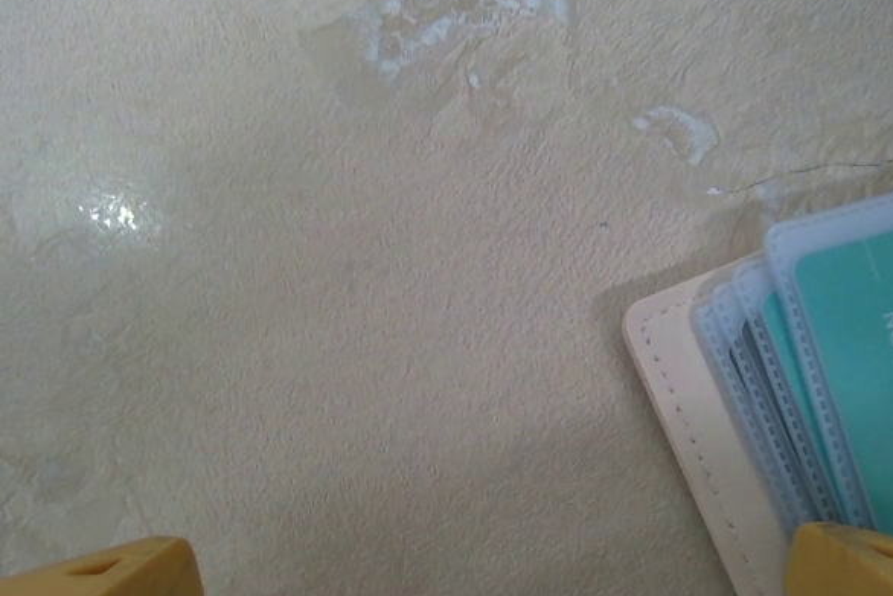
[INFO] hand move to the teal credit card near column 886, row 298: 0.062 metres to the right, 0.038 metres up and 0.016 metres forward
